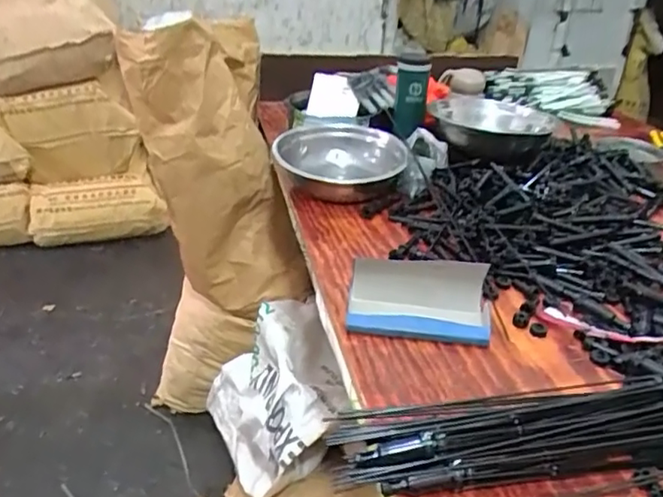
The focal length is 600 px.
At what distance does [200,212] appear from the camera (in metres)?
1.279

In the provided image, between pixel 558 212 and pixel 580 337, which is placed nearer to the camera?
pixel 580 337

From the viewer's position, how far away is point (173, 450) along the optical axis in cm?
155.3

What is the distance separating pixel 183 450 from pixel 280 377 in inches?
27.27

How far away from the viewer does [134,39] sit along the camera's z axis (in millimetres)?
1128

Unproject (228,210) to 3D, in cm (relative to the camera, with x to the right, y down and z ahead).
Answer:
(-22.2, -8.2, 128.4)

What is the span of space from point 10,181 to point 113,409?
3.841ft

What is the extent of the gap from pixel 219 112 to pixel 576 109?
83.9cm

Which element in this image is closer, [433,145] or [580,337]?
[580,337]

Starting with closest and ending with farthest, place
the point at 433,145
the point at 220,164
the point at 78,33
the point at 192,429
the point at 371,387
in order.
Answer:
the point at 371,387
the point at 433,145
the point at 220,164
the point at 192,429
the point at 78,33

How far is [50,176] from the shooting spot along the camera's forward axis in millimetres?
2633

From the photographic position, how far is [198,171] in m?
1.225

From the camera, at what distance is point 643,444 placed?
20.38 inches

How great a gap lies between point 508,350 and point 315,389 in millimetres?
408

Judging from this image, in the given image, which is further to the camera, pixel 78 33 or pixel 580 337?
pixel 78 33

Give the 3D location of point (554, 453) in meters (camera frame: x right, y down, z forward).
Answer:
(0.192, 0.177, 0.509)

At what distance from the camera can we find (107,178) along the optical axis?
8.349 feet

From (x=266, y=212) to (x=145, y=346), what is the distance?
928 millimetres

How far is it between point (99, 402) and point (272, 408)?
2.957ft

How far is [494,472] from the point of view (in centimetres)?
50.3

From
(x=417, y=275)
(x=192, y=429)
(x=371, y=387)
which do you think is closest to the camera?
(x=371, y=387)

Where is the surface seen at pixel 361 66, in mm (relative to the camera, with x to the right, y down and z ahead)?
(68, -404, 1321)

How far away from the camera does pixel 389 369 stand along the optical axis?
0.633m
